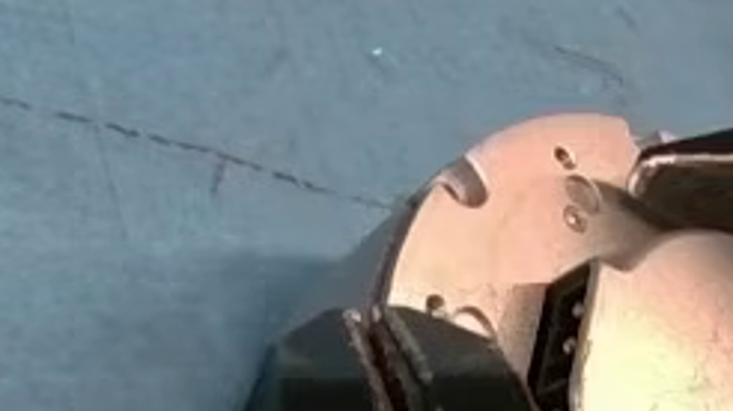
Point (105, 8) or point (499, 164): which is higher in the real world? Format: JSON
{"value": "point (499, 164)"}
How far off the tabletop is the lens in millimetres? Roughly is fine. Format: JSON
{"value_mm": 112}
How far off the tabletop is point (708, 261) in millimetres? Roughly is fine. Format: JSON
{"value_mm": 47}
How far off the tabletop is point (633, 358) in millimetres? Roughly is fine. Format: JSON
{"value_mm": 45}
